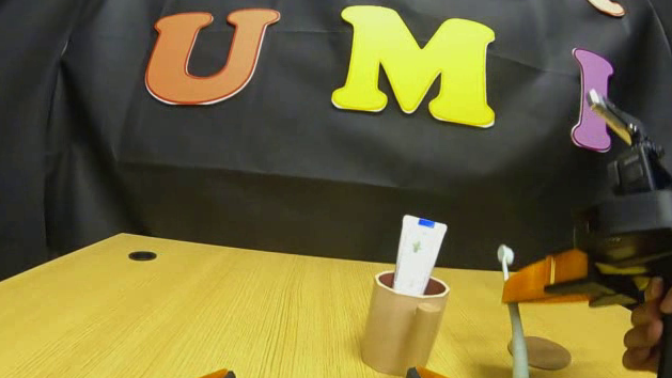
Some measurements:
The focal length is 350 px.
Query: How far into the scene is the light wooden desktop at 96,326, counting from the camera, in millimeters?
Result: 276 millimeters
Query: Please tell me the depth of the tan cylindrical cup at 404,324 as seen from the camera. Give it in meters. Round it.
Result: 0.28 meters
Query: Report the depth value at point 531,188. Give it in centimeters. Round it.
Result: 68 centimeters
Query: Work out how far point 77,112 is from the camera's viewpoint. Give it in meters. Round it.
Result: 0.61 meters
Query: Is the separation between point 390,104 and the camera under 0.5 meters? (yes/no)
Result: no
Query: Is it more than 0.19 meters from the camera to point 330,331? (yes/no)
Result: yes
